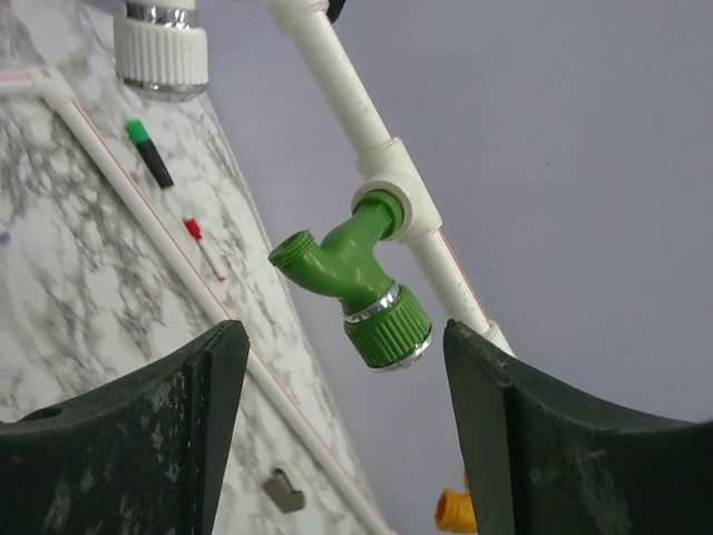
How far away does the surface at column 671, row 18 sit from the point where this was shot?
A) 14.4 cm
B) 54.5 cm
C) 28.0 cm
B

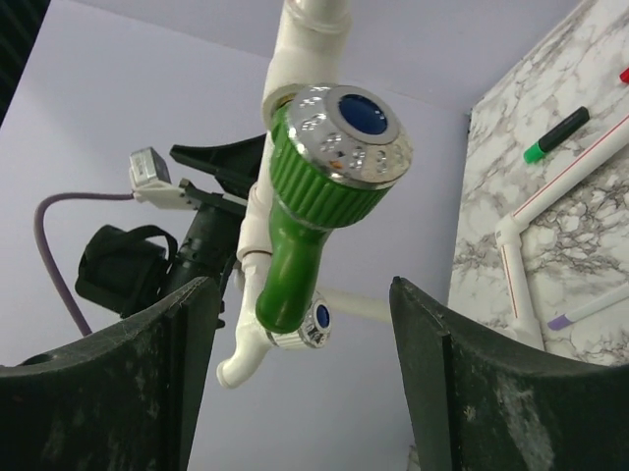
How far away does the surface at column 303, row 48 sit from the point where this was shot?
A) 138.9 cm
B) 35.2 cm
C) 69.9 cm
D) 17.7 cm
D

